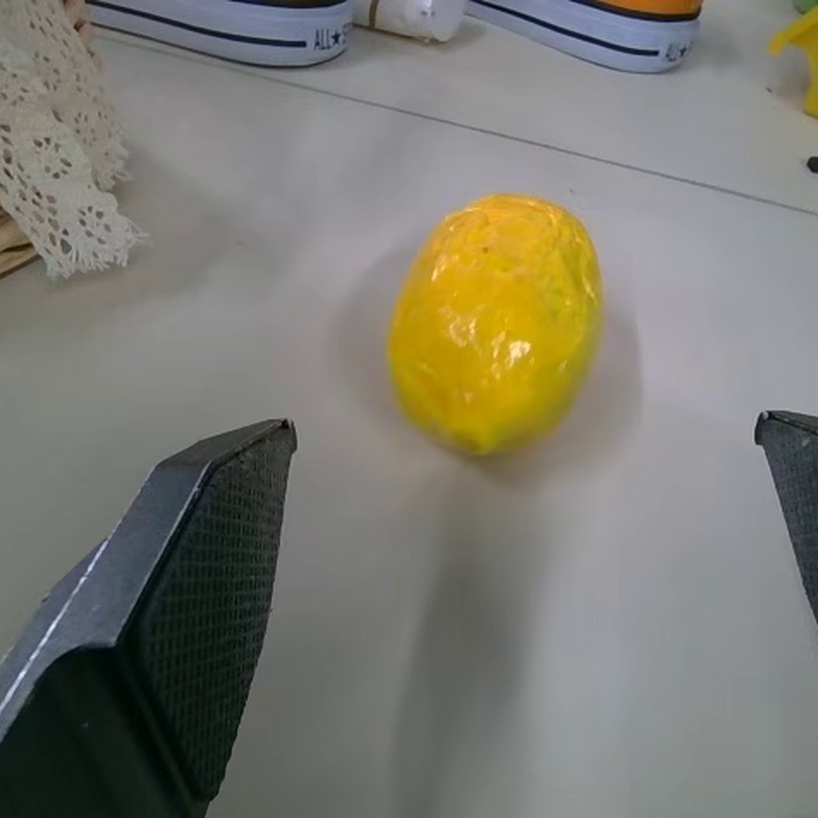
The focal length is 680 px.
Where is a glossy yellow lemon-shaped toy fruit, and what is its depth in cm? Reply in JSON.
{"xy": [494, 320], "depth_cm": 14.2}
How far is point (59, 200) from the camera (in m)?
0.17
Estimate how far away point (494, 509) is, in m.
0.16
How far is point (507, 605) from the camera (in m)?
0.14
